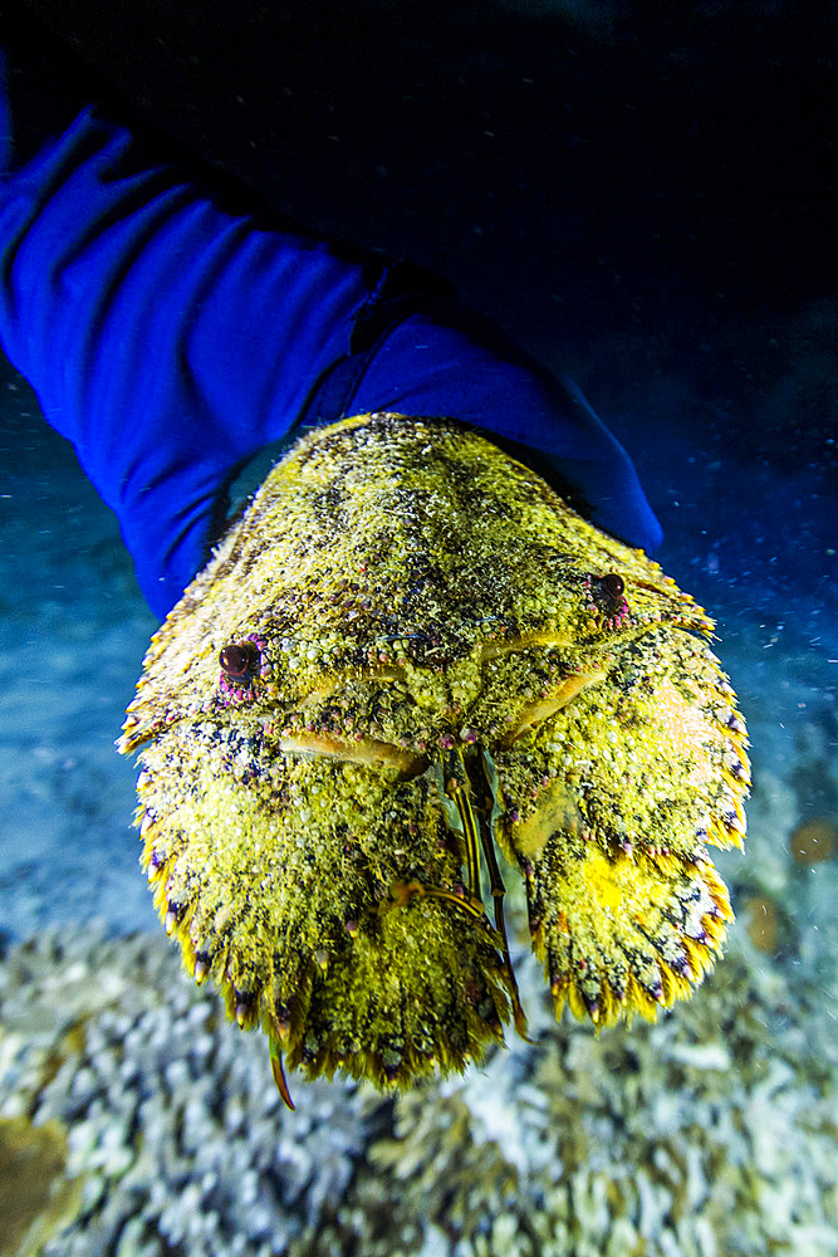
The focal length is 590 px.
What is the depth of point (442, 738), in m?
0.12
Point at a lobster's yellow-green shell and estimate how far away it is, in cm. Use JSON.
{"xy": [432, 756], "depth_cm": 12.0}
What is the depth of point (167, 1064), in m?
0.17
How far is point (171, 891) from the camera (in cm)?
11.7
